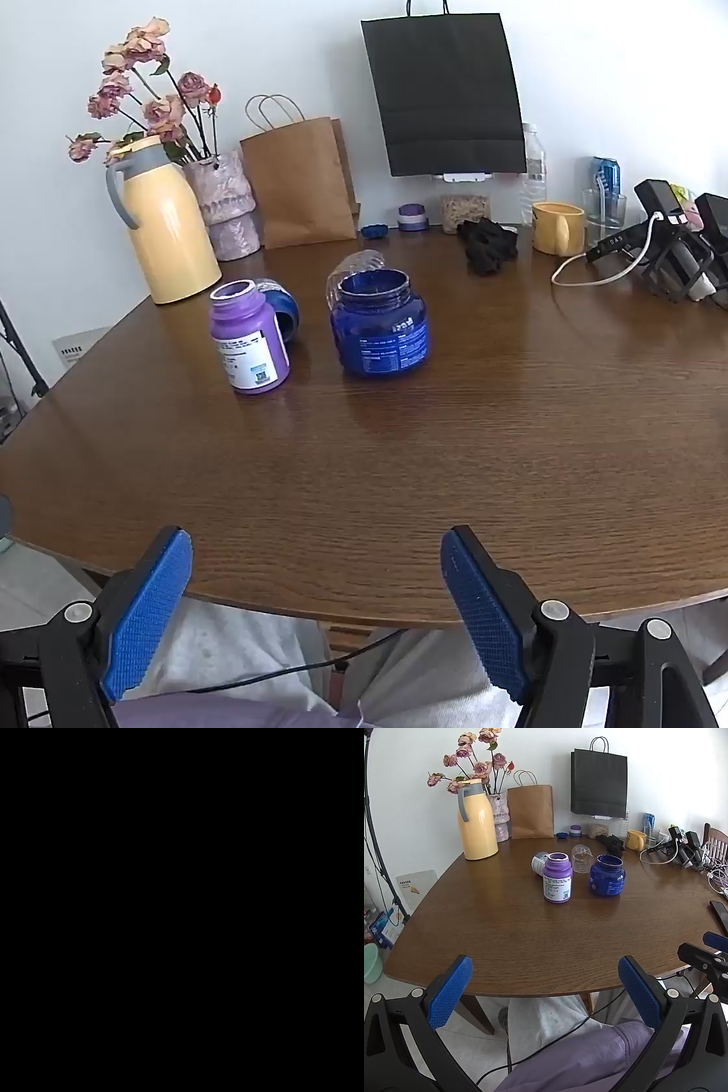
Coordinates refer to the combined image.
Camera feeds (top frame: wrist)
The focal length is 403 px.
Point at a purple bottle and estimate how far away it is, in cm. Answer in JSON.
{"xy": [249, 336], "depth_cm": 34.8}
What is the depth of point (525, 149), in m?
0.52
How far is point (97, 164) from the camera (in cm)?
79.4
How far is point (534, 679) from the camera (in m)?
0.06
